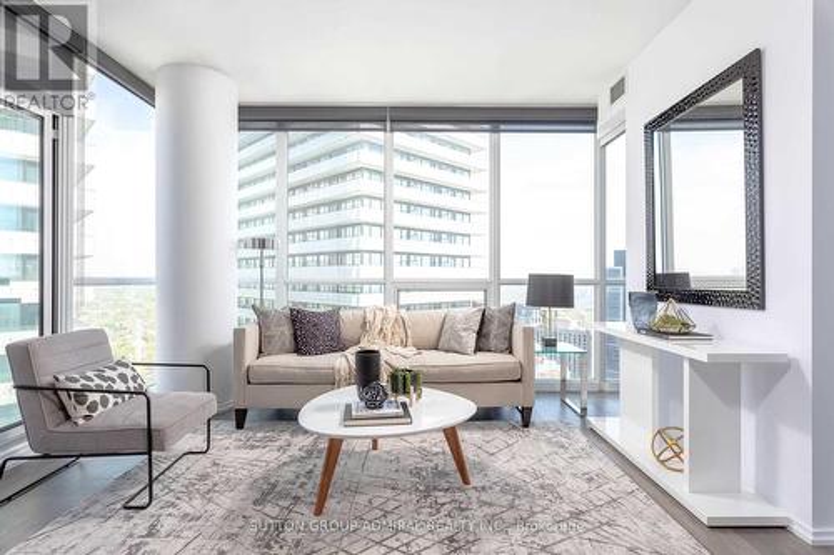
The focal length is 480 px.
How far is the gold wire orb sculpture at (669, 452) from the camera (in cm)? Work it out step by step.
Endpoints: (668, 426), (668, 470)
Physical span ~ 26.9 cm
Span in pixels = 470 - 426 = 44 px
Distance from the camera = focal length * physical span / span in pixels = 480 * 26.9 / 44 = 293.5 cm
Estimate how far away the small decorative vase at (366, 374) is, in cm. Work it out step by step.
Endpoints: (358, 349), (360, 395)
Physical span ~ 25.9 cm
Span in pixels = sqrt((360 - 358)**2 + (395 - 349)**2) = 46 px
Distance from the camera = focal length * physical span / span in pixels = 480 * 25.9 / 46 = 270.3 cm
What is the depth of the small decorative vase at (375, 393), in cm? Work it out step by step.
Endpoints: (358, 395), (388, 395)
Physical span ~ 16.3 cm
Span in pixels = 388 - 358 = 30 px
Distance from the camera = focal length * physical span / span in pixels = 480 * 16.3 / 30 = 260.8 cm
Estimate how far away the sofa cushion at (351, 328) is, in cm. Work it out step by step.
Endpoints: (351, 308), (352, 346)
Physical span ~ 34.4 cm
Span in pixels = sqrt((352 - 351)**2 + (346 - 308)**2) = 38 px
Distance from the camera = focal length * physical span / span in pixels = 480 * 34.4 / 38 = 434.5 cm
